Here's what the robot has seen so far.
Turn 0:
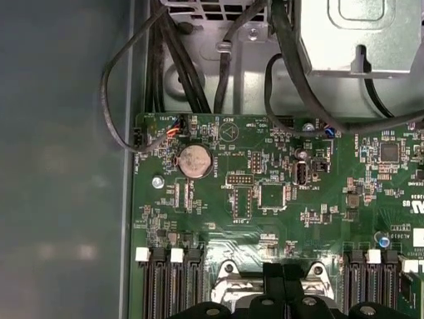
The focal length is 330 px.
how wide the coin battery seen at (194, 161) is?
Approximately 2.0 centimetres.
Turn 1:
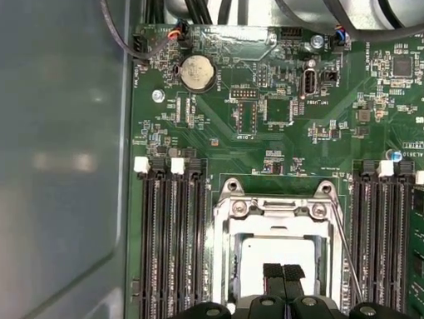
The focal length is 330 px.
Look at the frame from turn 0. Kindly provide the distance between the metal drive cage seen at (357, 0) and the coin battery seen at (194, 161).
roughly 12.7 centimetres
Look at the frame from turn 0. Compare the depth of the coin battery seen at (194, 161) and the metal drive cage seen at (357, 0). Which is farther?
the coin battery
